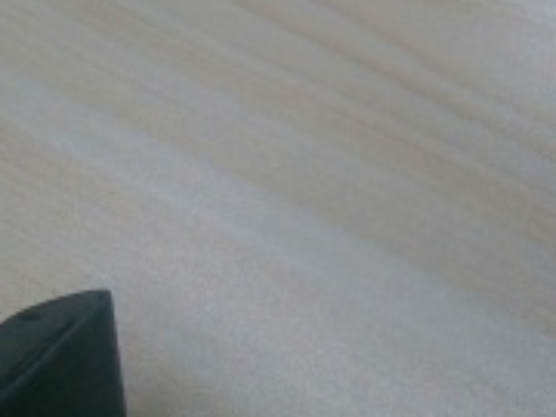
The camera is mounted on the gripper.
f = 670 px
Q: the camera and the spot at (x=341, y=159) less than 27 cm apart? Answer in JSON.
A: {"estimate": true}
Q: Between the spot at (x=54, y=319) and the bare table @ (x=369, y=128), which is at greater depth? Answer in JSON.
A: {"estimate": "bare table @ (x=369, y=128)"}
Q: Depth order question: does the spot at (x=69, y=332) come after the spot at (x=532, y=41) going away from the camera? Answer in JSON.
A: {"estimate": false}
